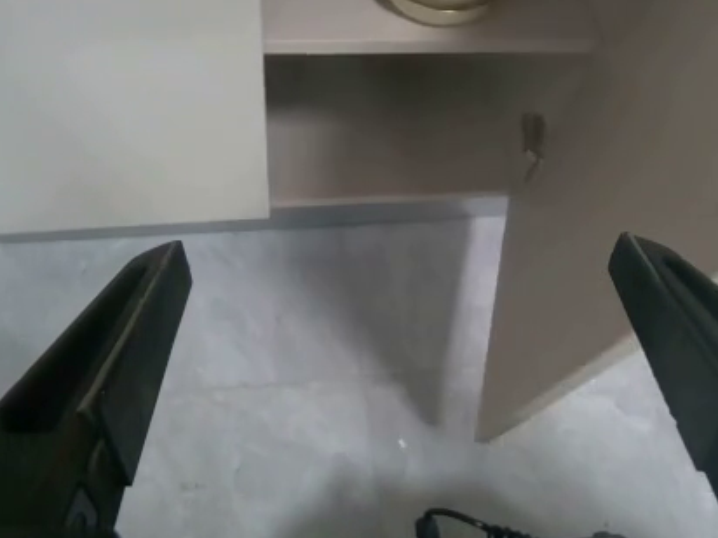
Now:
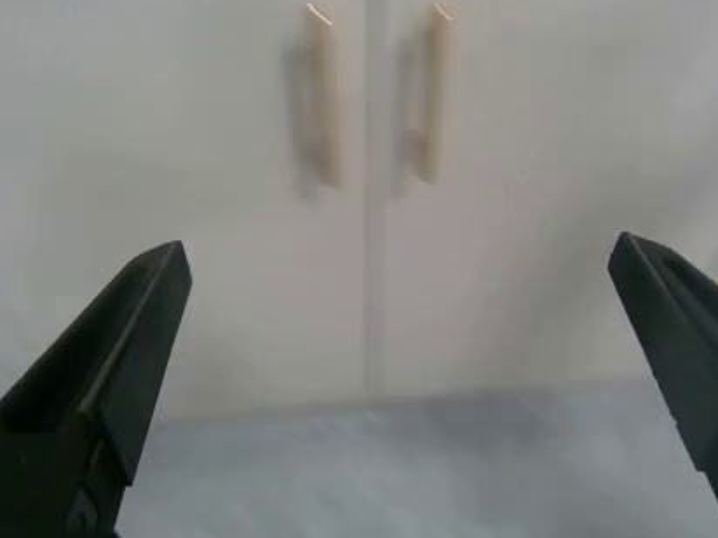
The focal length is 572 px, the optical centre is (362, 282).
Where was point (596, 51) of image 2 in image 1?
out of view
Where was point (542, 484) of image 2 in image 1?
[432, 305]
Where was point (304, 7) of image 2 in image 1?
out of view
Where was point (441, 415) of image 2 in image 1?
[341, 240]
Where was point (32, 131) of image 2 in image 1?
out of view
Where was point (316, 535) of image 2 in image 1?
[214, 347]
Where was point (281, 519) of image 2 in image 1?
[179, 333]
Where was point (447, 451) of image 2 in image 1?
[344, 274]
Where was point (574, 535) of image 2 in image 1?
[457, 348]
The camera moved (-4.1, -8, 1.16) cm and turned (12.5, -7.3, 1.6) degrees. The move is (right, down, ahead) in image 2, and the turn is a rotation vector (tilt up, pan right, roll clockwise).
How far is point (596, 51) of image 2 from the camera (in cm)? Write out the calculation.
In image 1: out of view, so can't triangulate
Depth by eye ≈ 42.7 cm
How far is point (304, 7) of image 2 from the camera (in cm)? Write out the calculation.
In image 1: out of view, so can't triangulate
Depth by eye ≈ 38.0 cm
